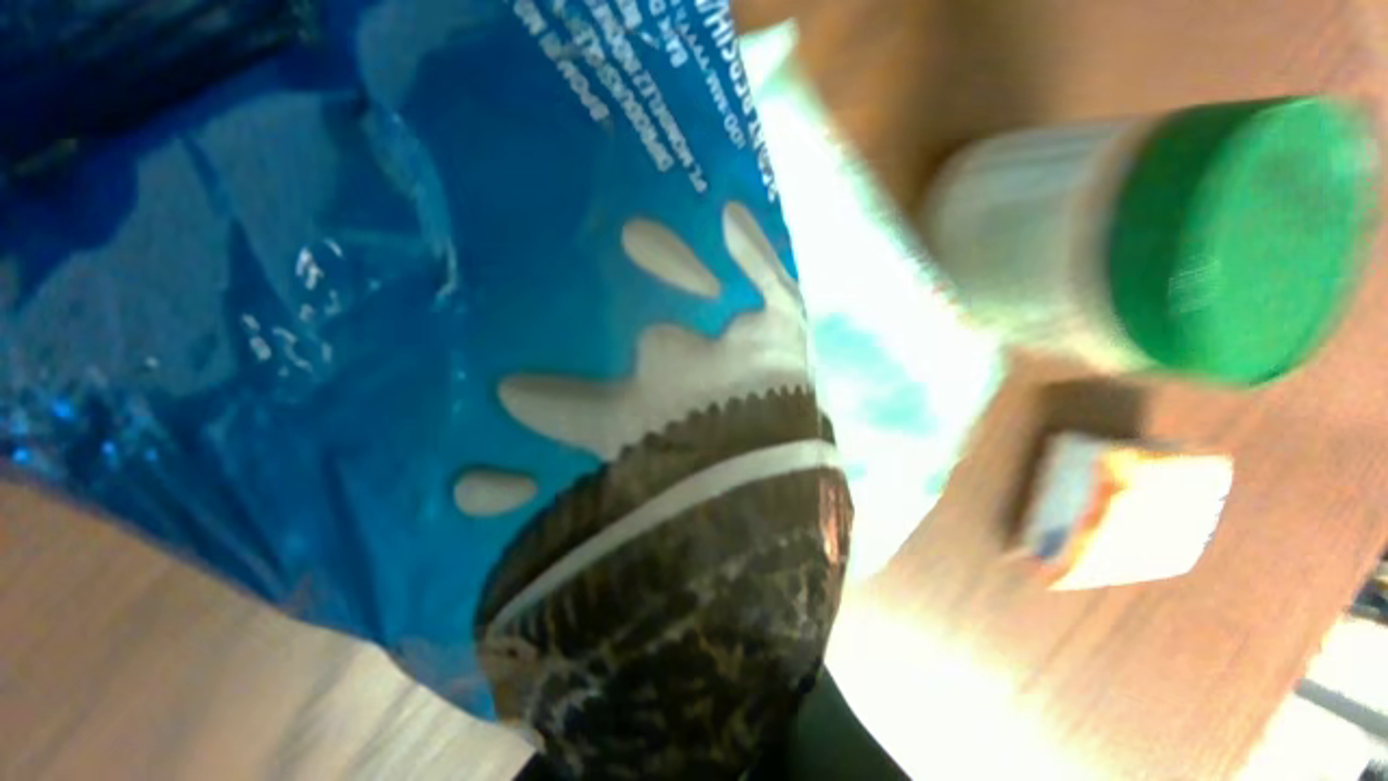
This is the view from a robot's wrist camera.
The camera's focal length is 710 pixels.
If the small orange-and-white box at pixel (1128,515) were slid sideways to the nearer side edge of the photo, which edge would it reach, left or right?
Right.
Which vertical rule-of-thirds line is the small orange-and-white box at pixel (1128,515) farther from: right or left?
Left.
